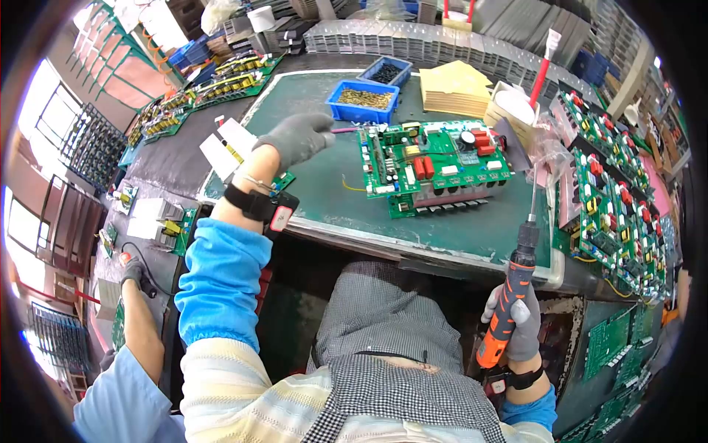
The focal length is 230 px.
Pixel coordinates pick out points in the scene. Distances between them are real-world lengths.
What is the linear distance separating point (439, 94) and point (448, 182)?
0.879 ft

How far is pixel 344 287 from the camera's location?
0.527m

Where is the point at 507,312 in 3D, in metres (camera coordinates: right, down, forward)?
(0.212, 0.128, 0.236)

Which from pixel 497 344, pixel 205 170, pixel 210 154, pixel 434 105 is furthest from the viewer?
pixel 205 170

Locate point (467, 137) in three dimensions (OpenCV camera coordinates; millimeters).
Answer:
(168, -118, 283)

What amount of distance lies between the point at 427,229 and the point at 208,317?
34.9cm

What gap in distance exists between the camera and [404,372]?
236 mm

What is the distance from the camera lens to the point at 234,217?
252mm

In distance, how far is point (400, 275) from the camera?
54.2 cm

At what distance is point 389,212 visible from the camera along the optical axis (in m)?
0.395

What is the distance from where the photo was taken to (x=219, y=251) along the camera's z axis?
0.757ft

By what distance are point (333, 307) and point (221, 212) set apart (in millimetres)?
363

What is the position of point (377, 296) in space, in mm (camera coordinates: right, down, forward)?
(59, 180, 502)

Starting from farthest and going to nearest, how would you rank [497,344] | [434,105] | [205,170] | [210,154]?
[205,170]
[434,105]
[210,154]
[497,344]

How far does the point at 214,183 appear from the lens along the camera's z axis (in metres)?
0.494

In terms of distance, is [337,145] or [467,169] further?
[337,145]

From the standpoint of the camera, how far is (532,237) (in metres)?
0.221

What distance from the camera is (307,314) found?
3.601 ft

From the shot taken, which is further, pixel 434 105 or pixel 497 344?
pixel 434 105

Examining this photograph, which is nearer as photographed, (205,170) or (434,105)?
(434,105)

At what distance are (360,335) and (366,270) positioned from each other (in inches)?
6.28

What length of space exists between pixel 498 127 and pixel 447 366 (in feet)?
1.483

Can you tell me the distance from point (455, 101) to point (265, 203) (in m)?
0.446
